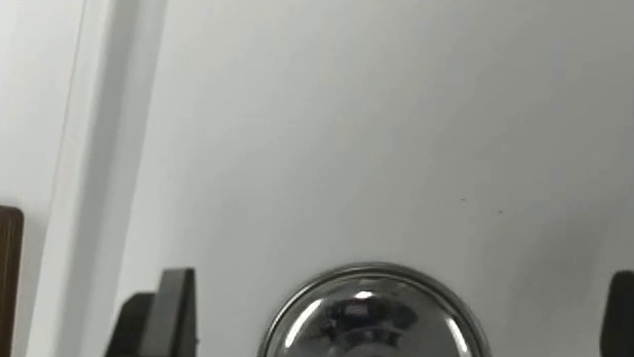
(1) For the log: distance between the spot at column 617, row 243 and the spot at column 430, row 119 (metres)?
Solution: 0.088 metres
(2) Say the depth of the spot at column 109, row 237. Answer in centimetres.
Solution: 30.7 centimetres
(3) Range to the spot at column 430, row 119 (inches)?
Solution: 12.0 inches
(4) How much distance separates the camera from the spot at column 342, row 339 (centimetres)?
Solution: 30.8 centimetres
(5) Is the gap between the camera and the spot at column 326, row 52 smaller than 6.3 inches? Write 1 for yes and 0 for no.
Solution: 0
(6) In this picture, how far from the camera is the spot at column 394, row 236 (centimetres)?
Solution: 30.7 centimetres
